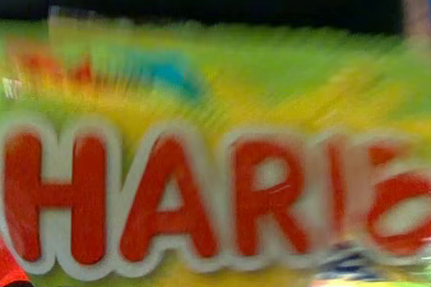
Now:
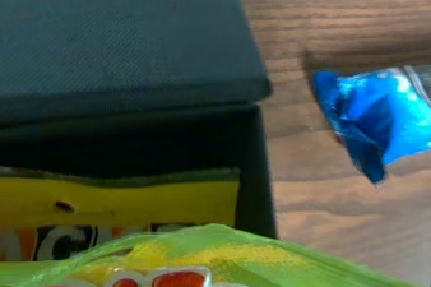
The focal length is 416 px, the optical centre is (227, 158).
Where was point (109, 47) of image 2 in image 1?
out of view
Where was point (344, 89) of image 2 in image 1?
out of view
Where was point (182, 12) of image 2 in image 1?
out of view
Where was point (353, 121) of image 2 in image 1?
out of view
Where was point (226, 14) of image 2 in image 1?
out of view
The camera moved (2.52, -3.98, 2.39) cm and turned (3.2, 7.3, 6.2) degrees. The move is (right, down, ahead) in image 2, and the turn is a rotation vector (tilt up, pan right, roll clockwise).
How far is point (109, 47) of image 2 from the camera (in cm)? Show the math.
In image 1: out of view, so can't triangulate
Depth: about 10.2 cm
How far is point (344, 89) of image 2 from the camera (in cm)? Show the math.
In image 1: out of view, so can't triangulate
Depth: about 19.0 cm
